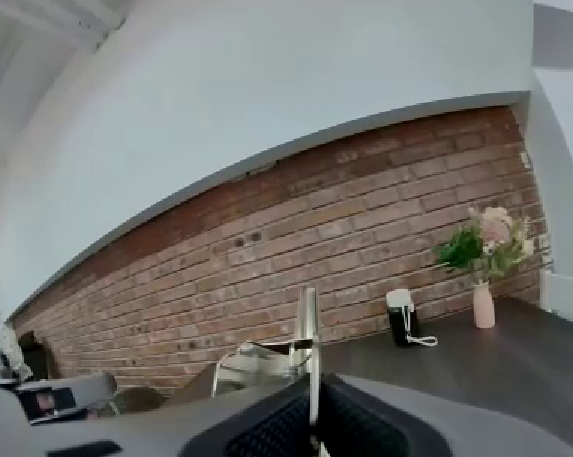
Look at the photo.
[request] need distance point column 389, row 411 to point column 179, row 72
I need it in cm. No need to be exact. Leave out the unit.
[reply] 115
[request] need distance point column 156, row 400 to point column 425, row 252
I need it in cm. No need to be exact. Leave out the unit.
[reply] 136
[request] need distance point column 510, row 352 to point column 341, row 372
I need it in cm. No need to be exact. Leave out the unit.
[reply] 42
